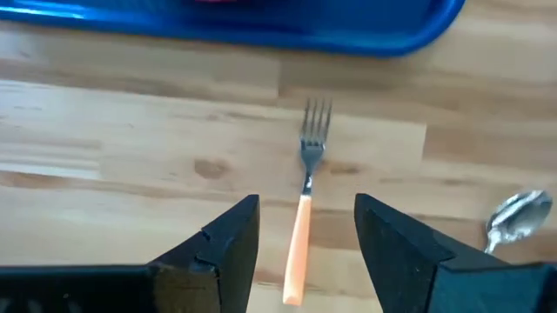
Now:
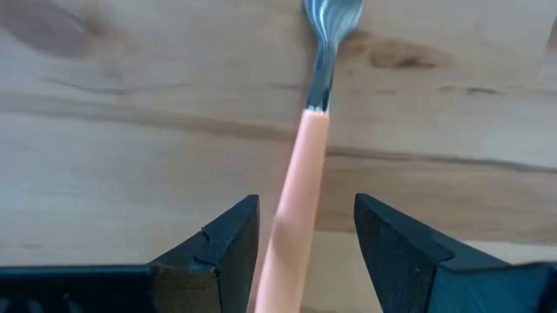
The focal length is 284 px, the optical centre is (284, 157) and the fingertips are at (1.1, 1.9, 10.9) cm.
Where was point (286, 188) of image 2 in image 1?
[294, 230]
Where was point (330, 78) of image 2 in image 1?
[311, 181]
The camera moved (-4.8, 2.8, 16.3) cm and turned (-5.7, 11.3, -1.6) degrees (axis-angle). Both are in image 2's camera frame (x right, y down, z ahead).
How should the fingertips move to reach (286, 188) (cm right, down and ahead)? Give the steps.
In image 1: (294, 230)
Lens distortion: small
Corrected for the turn = (294, 230) rotated by (5.7, -11.3, 1.6) degrees = (236, 201)
Parallax in x = 236 − 286 = -50 px
Pixels from centre = 236 − 284 = -48 px
Depth = (focal length × move right − pixels from centre × move ahead) ÷ parallax = (284 × (-4.8) − (-48) × 16.3) ÷ (-50) = (-1363.2 − (-782.4)) ÷ (-50) = -580.8 ÷ (-50) = 11.6 cm
Right of the camera = (x − centre x) × depth ÷ focal length = (286 − 284) × 11.6 ÷ 284 = 0.1 cm
Down from the camera = (y − centre y) × depth ÷ focal length = (188 − 157) × 11.6 ÷ 284 = 1.3 cm
Offset = (right, down, depth) − fingertips = (0.1, 1.3, 11.6) − (1.1, 1.9, 10.9) = (-1.0, -0.6, 0.7) cm
Between the fingers? maybe
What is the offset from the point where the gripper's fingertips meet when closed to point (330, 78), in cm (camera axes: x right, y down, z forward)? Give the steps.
In image 1: (311, 181)
Lens distortion: small
Corrected for the turn = (311, 181) rotated by (5.7, -11.3, 1.6) degrees = (254, 153)
Parallax in x = 254 − 330 = -76 px
Pixels from centre = 254 − 284 = -30 px
Depth = (focal length × move right − pixels from centre × move ahead) ÷ parallax = (284 × (-4.8) − (-30) × 16.3) ÷ (-76) = (-1363.2 − (-489)) ÷ (-76) = -874.2 ÷ (-76) = 11.5 cm
Right of the camera = (x − centre x) × depth ÷ focal length = (330 − 284) × 11.5 ÷ 284 = 1.9 cm
Down from the camera = (y − centre y) × depth ÷ focal length = (78 − 157) × 11.5 ÷ 284 = -3.2 cm
Offset = (right, down, depth) − fingertips = (1.9, -3.2, 11.5) − (1.1, 1.9, 10.9) = (0.8, -5.1, 0.6) cm
Between the fingers? no
